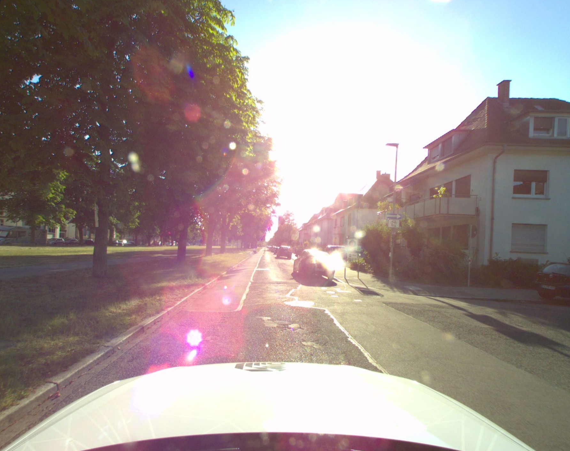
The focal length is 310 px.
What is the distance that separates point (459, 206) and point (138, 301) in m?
16.6

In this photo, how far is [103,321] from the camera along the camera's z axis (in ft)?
17.1

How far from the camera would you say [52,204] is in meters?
36.5

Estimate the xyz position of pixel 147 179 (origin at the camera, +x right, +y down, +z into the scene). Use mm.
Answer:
(-5798, -1866, 12571)

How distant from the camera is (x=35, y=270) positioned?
10.4 metres

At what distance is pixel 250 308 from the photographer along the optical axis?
7500 mm

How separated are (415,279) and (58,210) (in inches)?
1682

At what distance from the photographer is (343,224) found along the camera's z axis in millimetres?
48765

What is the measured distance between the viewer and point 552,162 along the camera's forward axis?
17479mm

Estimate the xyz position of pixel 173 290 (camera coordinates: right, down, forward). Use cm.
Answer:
(-341, 193, 894)

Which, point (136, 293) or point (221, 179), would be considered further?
point (221, 179)

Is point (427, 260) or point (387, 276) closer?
point (427, 260)

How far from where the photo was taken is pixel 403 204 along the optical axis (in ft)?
72.3

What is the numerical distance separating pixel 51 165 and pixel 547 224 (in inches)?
846

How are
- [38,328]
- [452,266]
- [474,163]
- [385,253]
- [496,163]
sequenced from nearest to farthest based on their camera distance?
[38,328] < [452,266] < [496,163] < [474,163] < [385,253]

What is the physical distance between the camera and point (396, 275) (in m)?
17.5

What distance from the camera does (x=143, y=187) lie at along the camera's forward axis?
1269cm

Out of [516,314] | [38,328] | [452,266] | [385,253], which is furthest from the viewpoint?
[385,253]

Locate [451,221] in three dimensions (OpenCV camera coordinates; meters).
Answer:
(10.02, -0.17, 20.13)

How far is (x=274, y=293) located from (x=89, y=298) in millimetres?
5273

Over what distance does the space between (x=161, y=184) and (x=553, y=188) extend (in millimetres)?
19541

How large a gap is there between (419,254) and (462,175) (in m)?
5.30

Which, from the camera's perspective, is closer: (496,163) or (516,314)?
(516,314)
